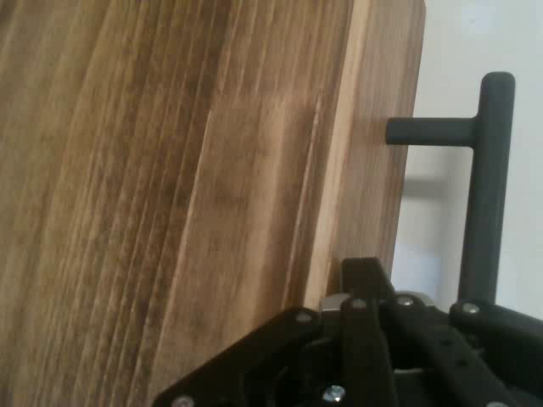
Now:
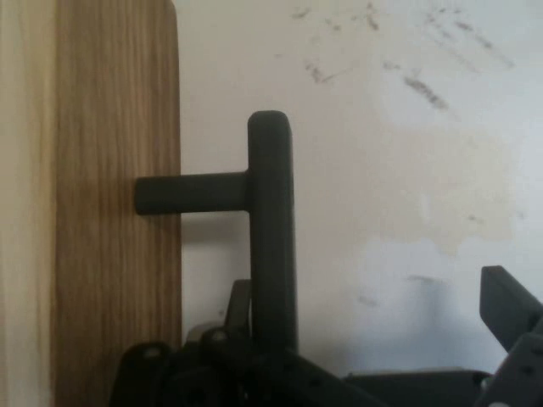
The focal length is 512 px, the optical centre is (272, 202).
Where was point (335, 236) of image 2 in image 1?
out of view
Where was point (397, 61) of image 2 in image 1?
out of view
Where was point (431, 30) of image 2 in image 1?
out of view
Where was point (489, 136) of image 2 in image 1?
out of view
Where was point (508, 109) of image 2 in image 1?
out of view
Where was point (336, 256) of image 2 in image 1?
out of view
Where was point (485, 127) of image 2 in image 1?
out of view
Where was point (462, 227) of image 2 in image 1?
out of view
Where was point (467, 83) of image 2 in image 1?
out of view
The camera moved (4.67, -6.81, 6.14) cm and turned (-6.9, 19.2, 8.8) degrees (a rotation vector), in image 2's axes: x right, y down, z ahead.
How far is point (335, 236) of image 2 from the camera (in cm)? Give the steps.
Match in image 1: out of view, so can't triangulate
Depth ≈ 23.6 cm
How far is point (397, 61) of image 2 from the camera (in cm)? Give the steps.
Match in image 1: out of view, so can't triangulate
Depth ≈ 24.1 cm
